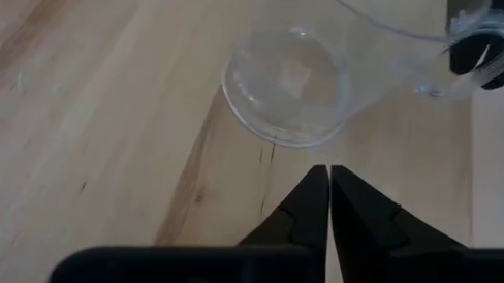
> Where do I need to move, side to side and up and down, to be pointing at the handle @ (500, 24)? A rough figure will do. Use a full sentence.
The sideways and vertical offset from the gripper's axis to the handle @ (500, 24) is 2 inches to the right and 2 inches up.
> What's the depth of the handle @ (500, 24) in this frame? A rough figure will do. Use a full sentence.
Seen from the camera, the handle @ (500, 24) lies at a depth of 4 inches.
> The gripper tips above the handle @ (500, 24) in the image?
No.
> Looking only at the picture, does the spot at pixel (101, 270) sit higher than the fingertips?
No.
